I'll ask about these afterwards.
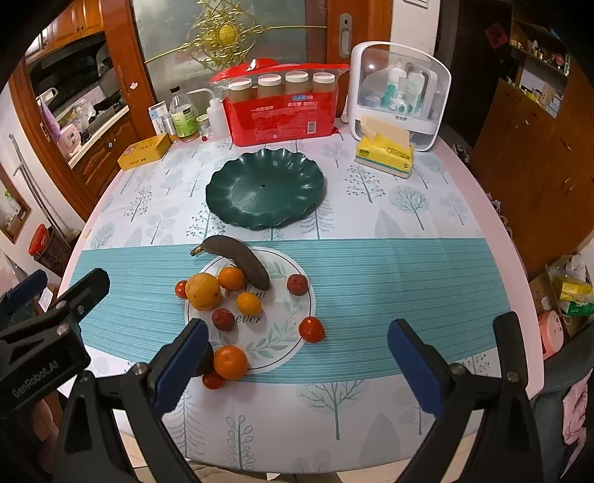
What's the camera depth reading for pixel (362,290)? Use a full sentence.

The distance from the camera to pixel (362,290) comes out to 33.6 centimetres.

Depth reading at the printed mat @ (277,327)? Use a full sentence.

The depth of the printed mat @ (277,327) is 31.0 centimetres.

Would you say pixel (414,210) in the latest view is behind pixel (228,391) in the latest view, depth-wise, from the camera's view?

Yes.

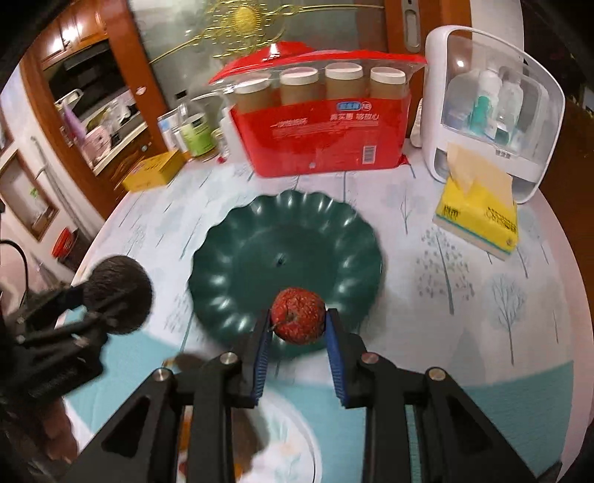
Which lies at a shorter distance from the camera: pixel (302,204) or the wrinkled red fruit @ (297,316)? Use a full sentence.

Weighing pixel (302,204) against the wrinkled red fruit @ (297,316) for camera distance, the nearer is the wrinkled red fruit @ (297,316).

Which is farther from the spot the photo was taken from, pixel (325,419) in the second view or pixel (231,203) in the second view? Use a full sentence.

Checking pixel (325,419) in the second view against pixel (231,203) in the second view, the farther from the camera turns out to be pixel (231,203) in the second view.

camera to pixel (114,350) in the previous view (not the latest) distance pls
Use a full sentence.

Pixel (114,350) in the previous view (not the latest) sits 27.9 centimetres from the camera.

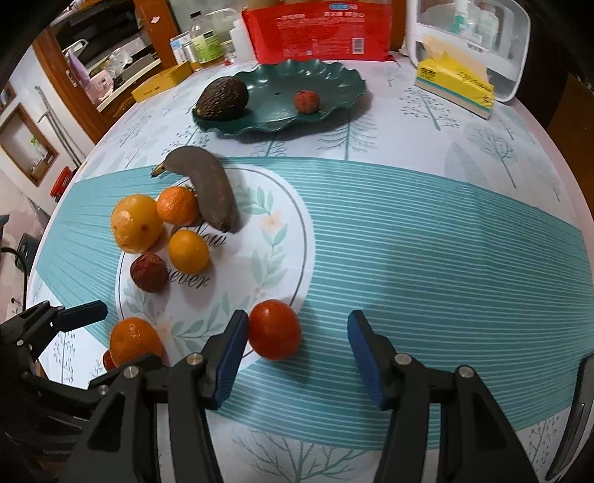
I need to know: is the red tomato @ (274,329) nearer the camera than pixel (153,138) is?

Yes.

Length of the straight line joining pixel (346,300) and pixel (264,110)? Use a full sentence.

The vector from pixel (346,300) to pixel (264,110) has a length of 25.4 centimetres.

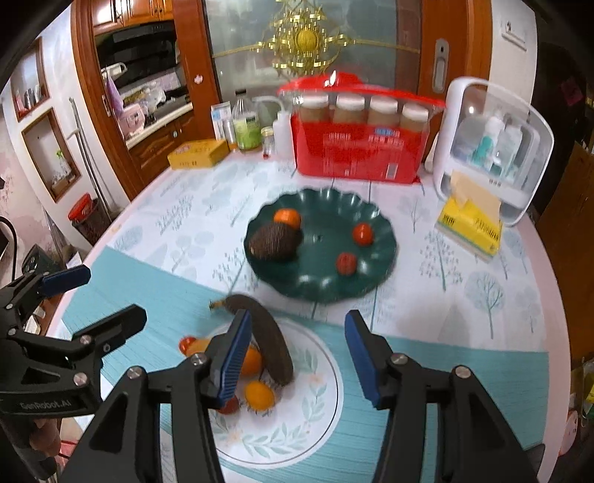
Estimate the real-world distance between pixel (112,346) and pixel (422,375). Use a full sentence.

Between pixel (112,346) and pixel (422,375), the distance is 14.9 centimetres.

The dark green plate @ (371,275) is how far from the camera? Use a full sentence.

The depth of the dark green plate @ (371,275) is 31.1 centimetres.

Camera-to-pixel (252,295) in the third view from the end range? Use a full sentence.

The distance from the camera to pixel (252,295) in the third view from the end is 27.0 centimetres.

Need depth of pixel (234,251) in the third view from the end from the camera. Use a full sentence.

Pixel (234,251) in the third view from the end is at a depth of 31.1 centimetres.

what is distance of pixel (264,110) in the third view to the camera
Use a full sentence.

The camera depth at pixel (264,110) in the third view is 25.0 centimetres.

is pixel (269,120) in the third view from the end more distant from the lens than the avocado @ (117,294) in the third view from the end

Yes.

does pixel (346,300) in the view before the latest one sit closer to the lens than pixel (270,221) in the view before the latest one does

Yes.

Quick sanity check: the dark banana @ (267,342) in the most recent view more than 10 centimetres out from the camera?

Yes.

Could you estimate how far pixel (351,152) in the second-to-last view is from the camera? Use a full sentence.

Seen from the camera, pixel (351,152) in the second-to-last view lies at a depth of 20.3 centimetres.

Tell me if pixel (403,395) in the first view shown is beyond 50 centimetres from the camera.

No.

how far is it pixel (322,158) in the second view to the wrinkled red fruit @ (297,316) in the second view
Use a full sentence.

Measured point to point, pixel (322,158) in the second view and the wrinkled red fruit @ (297,316) in the second view are 32.4 centimetres apart.

